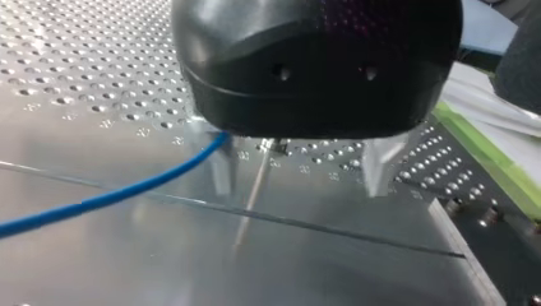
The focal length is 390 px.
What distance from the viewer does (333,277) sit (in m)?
0.173

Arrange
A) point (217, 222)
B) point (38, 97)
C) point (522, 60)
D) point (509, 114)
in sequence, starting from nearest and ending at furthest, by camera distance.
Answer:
point (217, 222)
point (38, 97)
point (509, 114)
point (522, 60)

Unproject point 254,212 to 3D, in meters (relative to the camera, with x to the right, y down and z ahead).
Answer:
(-0.010, 0.024, 0.194)

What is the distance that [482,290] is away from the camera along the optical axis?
0.648 feet

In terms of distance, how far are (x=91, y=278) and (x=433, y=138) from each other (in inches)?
12.67

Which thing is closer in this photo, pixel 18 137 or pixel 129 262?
pixel 129 262

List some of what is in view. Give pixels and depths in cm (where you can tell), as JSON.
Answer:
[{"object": "thin upright post", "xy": [254, 189], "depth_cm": 21.2}, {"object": "blue cable", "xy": [114, 198]}]

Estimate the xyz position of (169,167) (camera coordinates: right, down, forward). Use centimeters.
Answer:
(-5.6, 0.1, 20.4)

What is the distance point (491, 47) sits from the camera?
0.901 meters

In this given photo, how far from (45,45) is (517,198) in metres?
0.381

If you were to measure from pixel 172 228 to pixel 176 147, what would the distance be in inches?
2.69

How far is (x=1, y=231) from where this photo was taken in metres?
0.137

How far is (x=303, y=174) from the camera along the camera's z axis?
0.788 feet

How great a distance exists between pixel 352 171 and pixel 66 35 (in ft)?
0.826

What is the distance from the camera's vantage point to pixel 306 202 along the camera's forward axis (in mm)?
216

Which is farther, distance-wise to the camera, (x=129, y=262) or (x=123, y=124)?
(x=123, y=124)

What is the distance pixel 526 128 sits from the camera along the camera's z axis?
549mm

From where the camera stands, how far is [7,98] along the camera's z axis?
212mm
